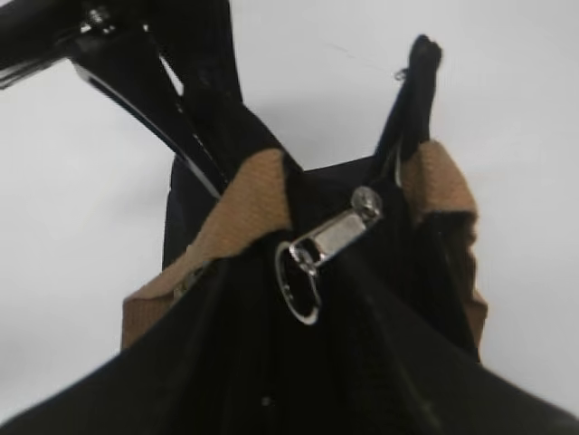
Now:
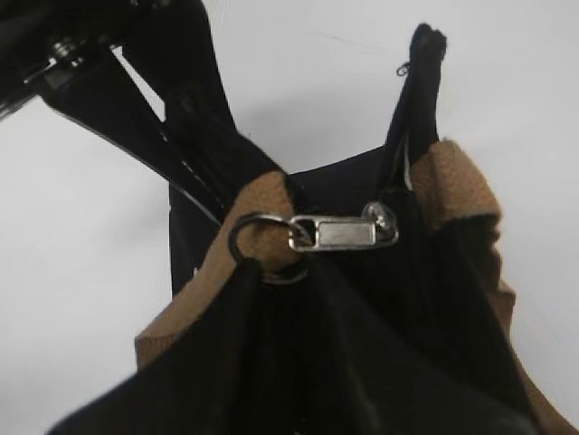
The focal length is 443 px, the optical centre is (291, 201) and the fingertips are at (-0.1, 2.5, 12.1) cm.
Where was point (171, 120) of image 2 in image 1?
[187, 94]
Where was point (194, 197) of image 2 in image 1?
[201, 169]
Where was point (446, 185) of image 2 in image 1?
[430, 180]
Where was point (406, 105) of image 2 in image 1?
[402, 107]
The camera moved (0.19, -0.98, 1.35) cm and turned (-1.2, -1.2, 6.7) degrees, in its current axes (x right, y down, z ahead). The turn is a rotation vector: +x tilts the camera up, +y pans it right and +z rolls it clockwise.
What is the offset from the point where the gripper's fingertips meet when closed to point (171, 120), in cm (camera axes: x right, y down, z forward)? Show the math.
In image 1: (187, 94)
Lens distortion: small
With the camera's turn undone = (187, 94) rotated by (1.2, 1.2, -6.7) degrees = (184, 97)
Parallax in y = 97 - 120 = -23 px
Pixels from centre = 97 - 201 = -104 px
Depth = (focal length * move down - pixels from centre * move ahead) / parallax = (443 * (-0.98) - (-104) * 1.35) / (-23) = (-434.14 - (-140.4)) / (-23) = -293.74 / (-23) = 12.8 cm
Right of the camera = (x - centre x) * depth / focal length = (171 - 291) * 12.8 / 443 = -3.5 cm
Down from the camera = (y - centre y) * depth / focal length = (120 - 201) * 12.8 / 443 = -2.3 cm
Offset = (right, down, depth) - fingertips = (-3.5, -2.3, 12.8) - (-0.1, 2.5, 12.1) = (-3.4, -4.8, 0.7) cm
Between the fingers? no
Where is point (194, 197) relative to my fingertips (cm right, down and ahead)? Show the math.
In image 1: (201, 169)
Lens distortion: small
With the camera's turn undone = (201, 169) rotated by (1.2, 1.2, -6.7) degrees = (207, 170)
Parallax in y = 170 - 197 = -27 px
Pixels from centre = 170 - 201 = -31 px
Depth = (focal length * move down - pixels from centre * move ahead) / parallax = (443 * (-0.98) - (-31) * 1.35) / (-27) = (-434.14 - (-41.85)) / (-27) = -392.29 / (-27) = 14.5 cm
Right of the camera = (x - centre x) * depth / focal length = (194 - 291) * 14.5 / 443 = -3.2 cm
Down from the camera = (y - centre y) * depth / focal length = (197 - 201) * 14.5 / 443 = -0.1 cm
Offset = (right, down, depth) - fingertips = (-3.2, -0.1, 14.5) - (-0.1, 2.5, 12.1) = (-3.1, -2.6, 2.4) cm
Between the fingers? no
